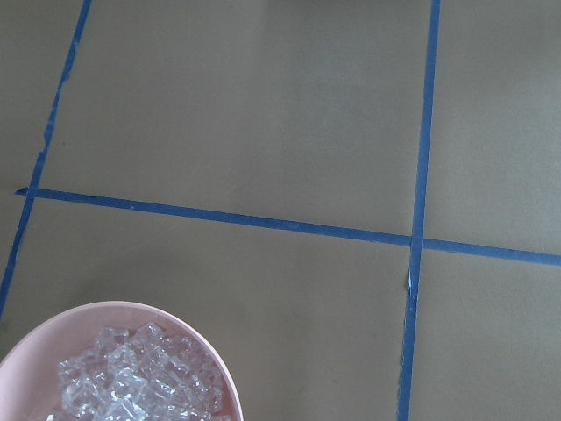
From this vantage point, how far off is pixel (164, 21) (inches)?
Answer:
Estimated at 18.4 inches.
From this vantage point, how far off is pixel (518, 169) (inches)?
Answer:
Estimated at 15.9 inches.
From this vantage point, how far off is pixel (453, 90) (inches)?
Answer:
Estimated at 16.8 inches.
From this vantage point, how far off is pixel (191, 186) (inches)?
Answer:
Estimated at 16.6 inches.
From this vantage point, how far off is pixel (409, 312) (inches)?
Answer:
Estimated at 15.0 inches.
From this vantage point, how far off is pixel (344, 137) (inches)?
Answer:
Estimated at 16.6 inches.
